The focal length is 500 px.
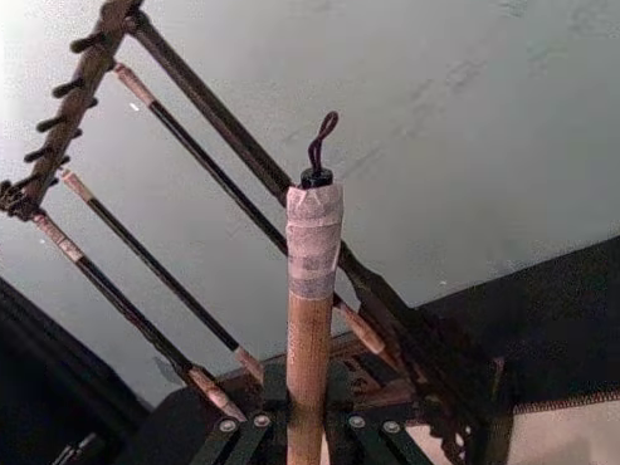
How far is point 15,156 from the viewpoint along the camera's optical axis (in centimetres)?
70.9

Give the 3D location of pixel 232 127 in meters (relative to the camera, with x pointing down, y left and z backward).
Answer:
(-0.056, 0.042, -0.261)

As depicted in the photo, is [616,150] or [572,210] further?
[572,210]

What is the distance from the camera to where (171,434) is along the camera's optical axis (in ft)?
2.571

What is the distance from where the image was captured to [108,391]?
3.413 ft

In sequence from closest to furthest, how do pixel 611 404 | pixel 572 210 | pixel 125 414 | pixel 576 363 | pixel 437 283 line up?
pixel 611 404 < pixel 576 363 < pixel 572 210 < pixel 437 283 < pixel 125 414

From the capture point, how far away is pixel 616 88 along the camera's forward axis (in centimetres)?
33.3

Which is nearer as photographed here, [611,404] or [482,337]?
[611,404]

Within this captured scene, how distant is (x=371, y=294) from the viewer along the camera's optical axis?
0.929 ft

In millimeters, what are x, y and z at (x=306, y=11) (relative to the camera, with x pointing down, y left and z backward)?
(-175, 3, -388)

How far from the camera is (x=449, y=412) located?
0.292 metres

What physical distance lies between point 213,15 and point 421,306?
350 millimetres

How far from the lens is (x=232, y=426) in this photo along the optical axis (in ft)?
0.444

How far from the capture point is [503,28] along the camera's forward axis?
0.339m

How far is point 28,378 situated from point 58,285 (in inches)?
9.17

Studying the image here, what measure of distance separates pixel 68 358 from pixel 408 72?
948 millimetres

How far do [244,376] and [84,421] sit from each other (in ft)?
2.566

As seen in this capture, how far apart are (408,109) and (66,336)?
926 millimetres

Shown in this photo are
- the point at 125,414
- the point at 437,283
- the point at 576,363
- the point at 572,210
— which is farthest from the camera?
the point at 125,414

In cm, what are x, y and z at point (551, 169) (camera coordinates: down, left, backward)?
(-4.9, -18.3, -38.4)

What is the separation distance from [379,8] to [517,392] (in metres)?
0.286

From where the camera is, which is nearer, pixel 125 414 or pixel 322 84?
pixel 322 84

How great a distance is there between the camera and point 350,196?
48.4cm
